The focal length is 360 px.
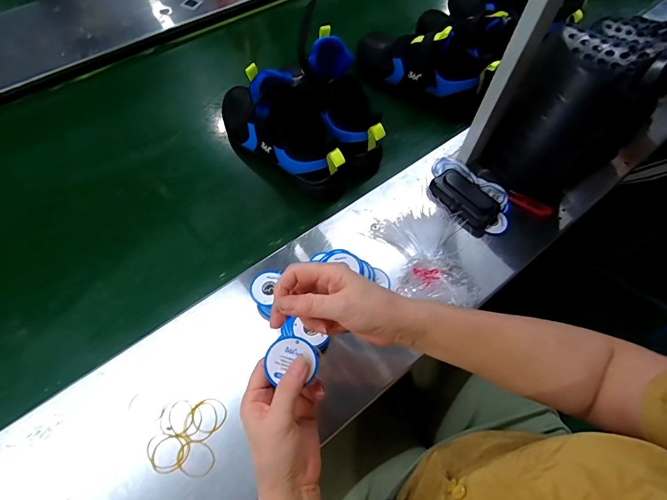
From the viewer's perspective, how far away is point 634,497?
0.714 ft

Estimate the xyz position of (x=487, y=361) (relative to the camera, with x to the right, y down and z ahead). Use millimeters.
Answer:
(148, 107, 349)

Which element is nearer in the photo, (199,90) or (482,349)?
(482,349)

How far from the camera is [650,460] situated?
0.783ft

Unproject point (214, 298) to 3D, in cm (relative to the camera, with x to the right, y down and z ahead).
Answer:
(-16.0, 6.6, 49.0)

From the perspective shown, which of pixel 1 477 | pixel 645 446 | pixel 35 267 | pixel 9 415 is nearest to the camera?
pixel 645 446

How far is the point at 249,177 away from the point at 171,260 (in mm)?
186

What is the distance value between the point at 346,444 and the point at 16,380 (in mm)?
435

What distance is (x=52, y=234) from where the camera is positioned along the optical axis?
22.51 inches

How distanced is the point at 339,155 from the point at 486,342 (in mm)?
312

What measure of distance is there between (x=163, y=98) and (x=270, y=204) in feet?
1.110

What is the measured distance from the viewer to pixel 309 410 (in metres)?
0.359

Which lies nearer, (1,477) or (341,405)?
(1,477)

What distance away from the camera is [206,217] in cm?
58.5

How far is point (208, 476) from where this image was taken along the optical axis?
1.283 ft

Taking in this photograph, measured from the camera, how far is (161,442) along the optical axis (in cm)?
40.6

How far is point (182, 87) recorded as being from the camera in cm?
71.8

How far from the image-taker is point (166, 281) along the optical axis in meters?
0.531

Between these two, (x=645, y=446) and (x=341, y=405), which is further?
(x=341, y=405)

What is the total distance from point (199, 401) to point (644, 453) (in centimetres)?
41.2

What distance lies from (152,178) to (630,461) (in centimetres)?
68.8

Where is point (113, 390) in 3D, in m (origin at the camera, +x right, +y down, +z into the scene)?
(-0.261, 0.166, 0.431)

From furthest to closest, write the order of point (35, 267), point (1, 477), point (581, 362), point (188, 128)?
point (188, 128), point (35, 267), point (1, 477), point (581, 362)
